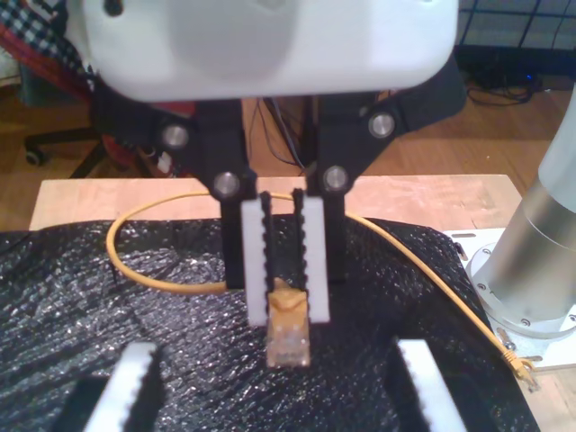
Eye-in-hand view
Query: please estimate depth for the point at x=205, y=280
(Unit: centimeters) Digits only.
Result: 49.6
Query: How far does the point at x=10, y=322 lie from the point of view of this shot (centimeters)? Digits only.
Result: 45.1
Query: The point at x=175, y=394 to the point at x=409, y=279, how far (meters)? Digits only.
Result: 0.241
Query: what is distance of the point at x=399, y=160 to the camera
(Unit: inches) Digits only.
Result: 81.4
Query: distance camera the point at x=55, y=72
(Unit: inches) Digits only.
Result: 42.4
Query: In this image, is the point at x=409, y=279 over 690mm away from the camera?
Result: No.
